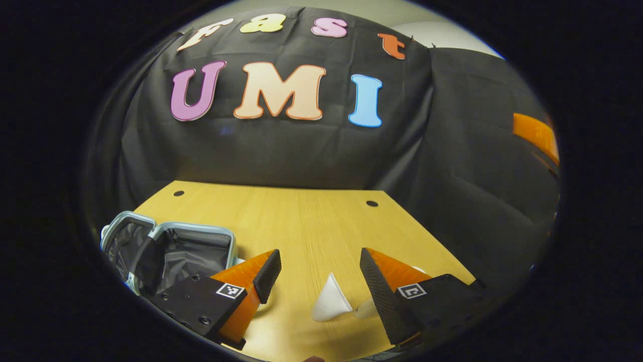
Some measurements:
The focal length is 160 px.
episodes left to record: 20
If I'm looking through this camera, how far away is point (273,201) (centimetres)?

roughly 56.5 cm

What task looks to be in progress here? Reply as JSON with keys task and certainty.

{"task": "picking up the white object on the table, possibly to pack it in the open case", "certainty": "low"}

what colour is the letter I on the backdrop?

light blue

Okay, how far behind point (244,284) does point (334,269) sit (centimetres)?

roughly 24.0 cm

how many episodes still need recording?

20 episodes

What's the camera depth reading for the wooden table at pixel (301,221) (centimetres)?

roughly 47.9 cm

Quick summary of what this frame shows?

A fisheye view of a two-finger gripper over a wooden table with an open case and a small white object on it, in front of a black cloth with colourful letters spelling Fast UMI.

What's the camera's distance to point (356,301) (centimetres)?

roughly 22.9 cm

